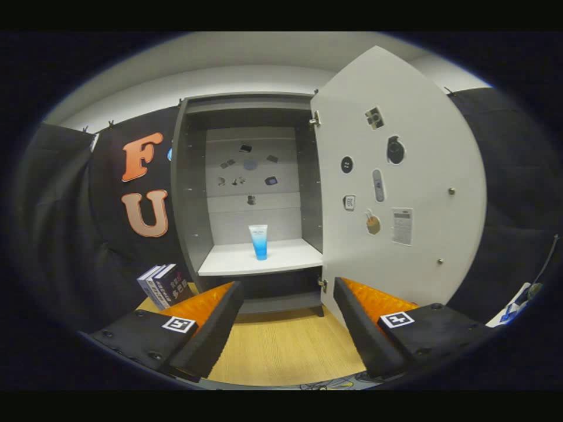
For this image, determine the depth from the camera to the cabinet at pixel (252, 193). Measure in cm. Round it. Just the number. 73
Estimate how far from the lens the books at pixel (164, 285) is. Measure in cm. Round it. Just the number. 51
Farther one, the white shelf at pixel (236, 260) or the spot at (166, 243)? spot at (166, 243)
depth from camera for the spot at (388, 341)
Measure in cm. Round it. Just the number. 6
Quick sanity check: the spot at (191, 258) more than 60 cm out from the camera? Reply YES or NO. NO.
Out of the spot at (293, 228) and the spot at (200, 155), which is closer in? spot at (200, 155)
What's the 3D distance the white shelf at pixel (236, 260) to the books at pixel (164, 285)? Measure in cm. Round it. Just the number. 28
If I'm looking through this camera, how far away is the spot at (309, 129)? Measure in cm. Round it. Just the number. 59
